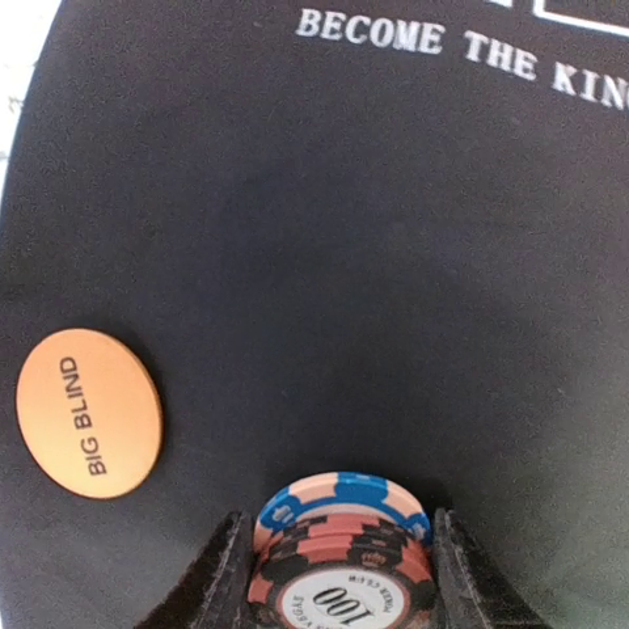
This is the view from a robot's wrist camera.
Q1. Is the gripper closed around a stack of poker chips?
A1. Yes, it is.

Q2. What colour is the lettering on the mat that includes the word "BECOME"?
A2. White.

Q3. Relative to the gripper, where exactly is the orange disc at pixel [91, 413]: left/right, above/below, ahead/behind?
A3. left by 2.8 inches, then up by 0.6 inches, then forward by 0.9 inches

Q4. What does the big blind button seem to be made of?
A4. It seems to be made of smooth plastic.

